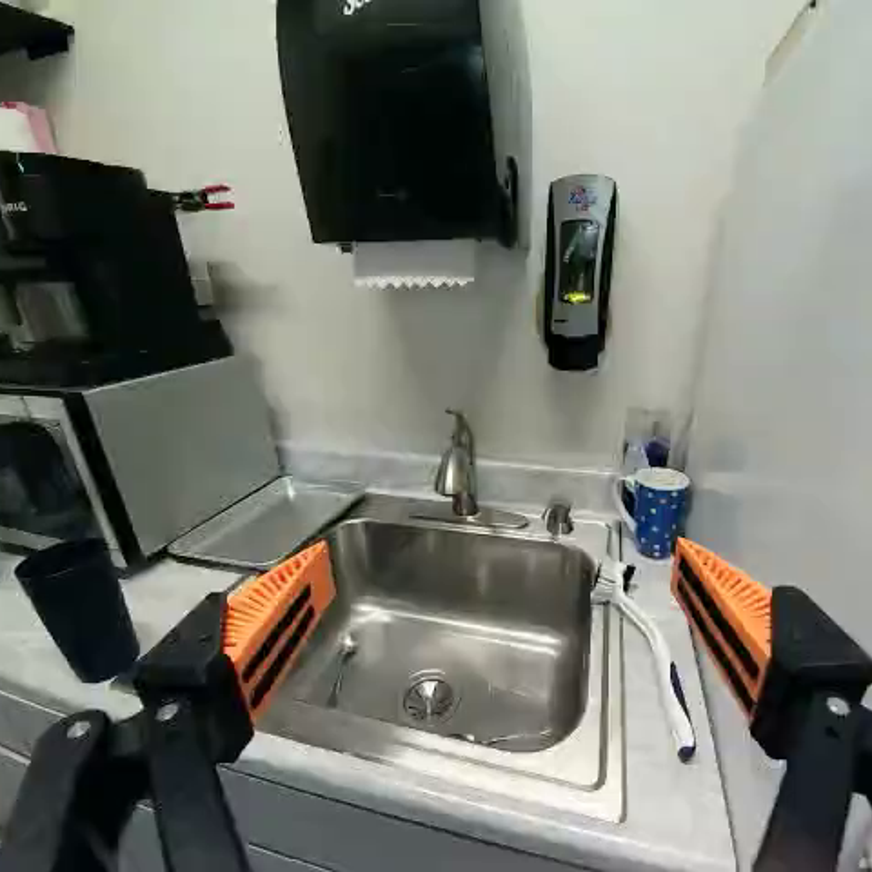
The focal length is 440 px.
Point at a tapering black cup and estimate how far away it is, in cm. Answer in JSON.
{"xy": [79, 611], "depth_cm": 51.6}
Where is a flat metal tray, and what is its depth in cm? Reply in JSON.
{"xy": [271, 520], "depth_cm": 90.8}
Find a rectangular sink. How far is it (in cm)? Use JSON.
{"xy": [462, 618], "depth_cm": 89.9}
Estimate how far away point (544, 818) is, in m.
0.404
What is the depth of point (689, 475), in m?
0.748
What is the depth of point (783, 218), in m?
0.406
